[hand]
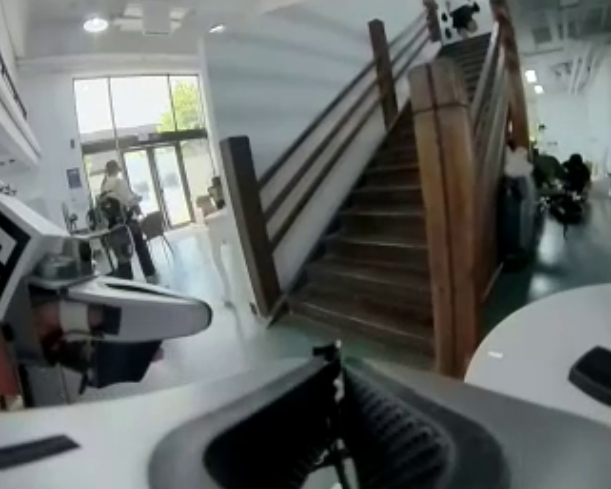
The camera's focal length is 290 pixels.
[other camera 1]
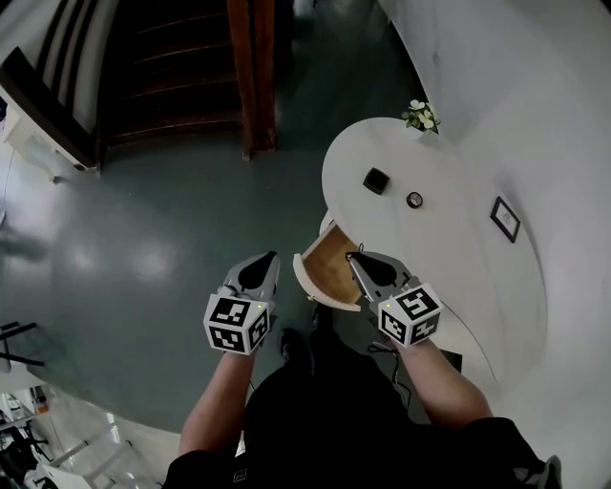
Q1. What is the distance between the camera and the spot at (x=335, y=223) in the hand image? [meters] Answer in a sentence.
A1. The depth of the spot at (x=335, y=223) in the hand image is 2.41 m.

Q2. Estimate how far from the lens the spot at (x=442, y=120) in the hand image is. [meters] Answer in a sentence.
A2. The estimated depth of the spot at (x=442, y=120) in the hand image from the camera is 0.76 m.

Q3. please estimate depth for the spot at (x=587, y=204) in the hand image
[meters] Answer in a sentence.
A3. Looking through the camera, the spot at (x=587, y=204) in the hand image is about 2.81 m away.

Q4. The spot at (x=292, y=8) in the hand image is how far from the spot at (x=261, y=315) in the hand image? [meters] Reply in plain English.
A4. Straight-line distance, the spot at (x=261, y=315) in the hand image to the spot at (x=292, y=8) in the hand image: 2.54 m.

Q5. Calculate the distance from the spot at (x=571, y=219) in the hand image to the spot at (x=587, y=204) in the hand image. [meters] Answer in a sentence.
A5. Measured point to point, the spot at (x=571, y=219) in the hand image and the spot at (x=587, y=204) in the hand image are 0.86 m apart.

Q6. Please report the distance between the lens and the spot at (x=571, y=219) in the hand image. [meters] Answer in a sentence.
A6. The camera sees the spot at (x=571, y=219) in the hand image at a depth of 2.49 m.

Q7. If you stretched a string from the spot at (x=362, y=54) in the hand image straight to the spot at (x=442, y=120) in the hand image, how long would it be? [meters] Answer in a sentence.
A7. The spot at (x=362, y=54) in the hand image and the spot at (x=442, y=120) in the hand image sit about 2.51 m from each other.

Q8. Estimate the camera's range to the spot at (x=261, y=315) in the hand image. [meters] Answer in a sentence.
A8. The spot at (x=261, y=315) in the hand image appears at a camera distance of 2.12 m.

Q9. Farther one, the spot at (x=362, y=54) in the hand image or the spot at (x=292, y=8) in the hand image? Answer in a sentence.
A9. From the camera's viewpoint, the farther of the spot at (x=362, y=54) in the hand image and the spot at (x=292, y=8) in the hand image is the spot at (x=362, y=54) in the hand image.

